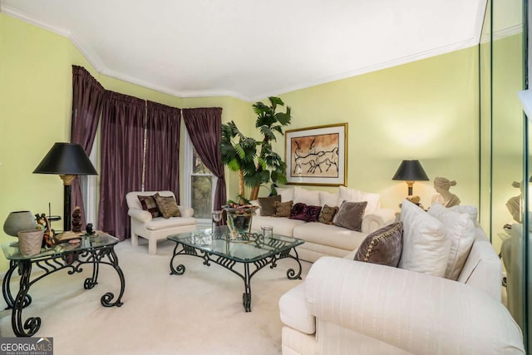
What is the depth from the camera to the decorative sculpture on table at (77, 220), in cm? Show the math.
Edges: (75, 206), (77, 232)
Actual span parallel to the image plane ≈ 24.0 cm
Span in pixels = √((77 - 75)² + (232 - 206)²) = 26 px
Focal length ≈ 240 px
Distance = focal length · actual span / span in pixels = 240 · 24.0 / 26 = 221.5 cm
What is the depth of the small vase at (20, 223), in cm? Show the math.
Edges: (3, 225), (36, 225)
Actual span parallel to the image plane ≈ 25.8 cm
Span in pixels = 36 - 3 = 33 px
Distance = focal length · actual span / span in pixels = 240 · 25.8 / 33 = 187.6 cm
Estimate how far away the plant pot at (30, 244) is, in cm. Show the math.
Edges: (30, 230), (30, 256)
Actual span parallel to the image plane ≈ 17.9 cm
Span in pixels = 256 - 230 = 26 px
Distance = focal length · actual span / span in pixels = 240 · 17.9 / 26 = 165.2 cm
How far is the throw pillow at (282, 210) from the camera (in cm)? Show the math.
Edges: (274, 206), (292, 206)
Actual span parallel to the image plane ≈ 27.9 cm
Span in pixels = 292 - 274 = 18 px
Distance = focal length · actual span / span in pixels = 240 · 27.9 / 18 = 372.0 cm
